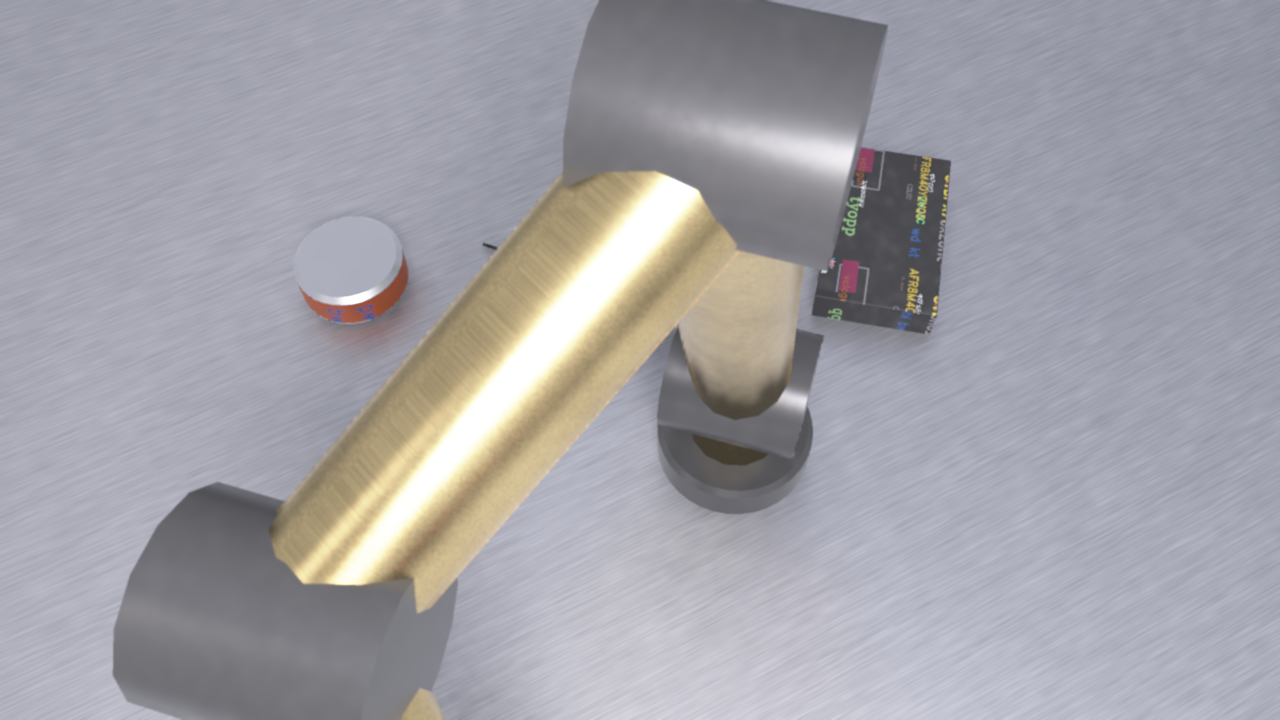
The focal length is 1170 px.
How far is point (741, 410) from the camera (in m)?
0.718
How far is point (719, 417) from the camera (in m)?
0.748
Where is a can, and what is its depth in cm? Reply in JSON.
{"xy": [351, 269], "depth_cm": 90.6}
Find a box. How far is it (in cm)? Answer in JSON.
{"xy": [888, 244], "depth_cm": 92.2}
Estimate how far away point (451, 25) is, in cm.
109.1
